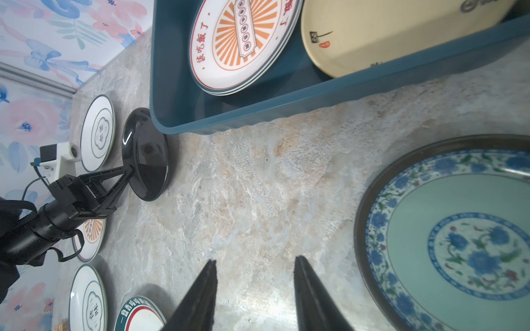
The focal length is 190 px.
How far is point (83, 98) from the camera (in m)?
0.567
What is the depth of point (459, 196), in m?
0.141
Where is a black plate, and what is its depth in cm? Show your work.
Location: (144, 147)
Edge pixels: (142, 107), (147, 200)
Span in the image = √((147 − 142)² + (200 − 107)²) = 93 px
Actual span ≈ 15.7 cm
Depth = focal length × actual span / span in the image = 190 × 15.7 / 93 = 32.1 cm
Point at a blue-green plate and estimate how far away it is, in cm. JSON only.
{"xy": [442, 223], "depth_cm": 14.5}
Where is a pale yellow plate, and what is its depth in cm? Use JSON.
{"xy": [356, 33], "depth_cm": 18.2}
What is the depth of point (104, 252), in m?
0.407
